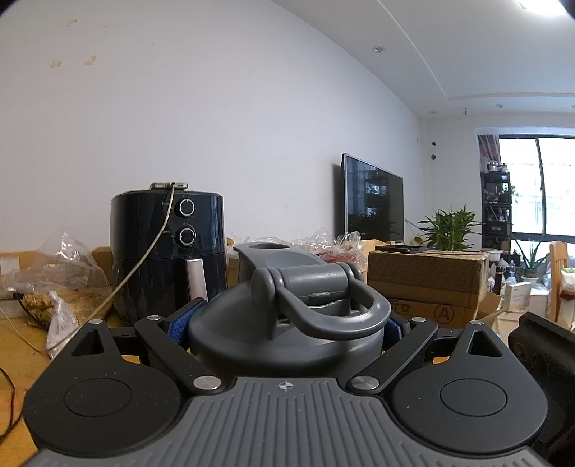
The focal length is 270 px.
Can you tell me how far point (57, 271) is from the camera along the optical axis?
1.573ft

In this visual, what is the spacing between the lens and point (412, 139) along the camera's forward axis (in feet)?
8.512

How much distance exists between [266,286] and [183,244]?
0.446 metres

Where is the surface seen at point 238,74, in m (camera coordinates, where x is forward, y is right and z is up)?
(1.062, -0.222, 0.790)

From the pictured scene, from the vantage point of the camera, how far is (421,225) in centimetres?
262.9

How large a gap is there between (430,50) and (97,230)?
2.486 metres

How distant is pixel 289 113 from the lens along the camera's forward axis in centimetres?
130.3

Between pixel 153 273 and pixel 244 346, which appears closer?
pixel 244 346

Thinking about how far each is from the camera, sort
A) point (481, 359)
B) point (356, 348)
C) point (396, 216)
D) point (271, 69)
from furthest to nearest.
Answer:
1. point (396, 216)
2. point (271, 69)
3. point (356, 348)
4. point (481, 359)

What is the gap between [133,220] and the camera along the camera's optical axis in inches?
17.69

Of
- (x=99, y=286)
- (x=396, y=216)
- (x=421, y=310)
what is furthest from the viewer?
(x=396, y=216)

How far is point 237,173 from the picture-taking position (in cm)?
111.2

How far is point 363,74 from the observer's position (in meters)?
1.855

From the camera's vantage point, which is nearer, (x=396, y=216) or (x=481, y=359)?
(x=481, y=359)

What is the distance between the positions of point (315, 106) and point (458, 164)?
2.284 m

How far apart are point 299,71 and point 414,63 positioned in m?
1.240

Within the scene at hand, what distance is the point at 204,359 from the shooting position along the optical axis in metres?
0.092

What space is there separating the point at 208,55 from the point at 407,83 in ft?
6.651

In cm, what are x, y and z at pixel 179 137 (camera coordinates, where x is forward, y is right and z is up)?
(91.0, -40.5, 40.3)

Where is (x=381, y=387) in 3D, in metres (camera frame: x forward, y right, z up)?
(0.059, 0.025, -0.038)

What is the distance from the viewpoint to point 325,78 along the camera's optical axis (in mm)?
1511

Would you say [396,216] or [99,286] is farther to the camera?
[396,216]

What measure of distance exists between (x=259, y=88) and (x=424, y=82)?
6.229 feet
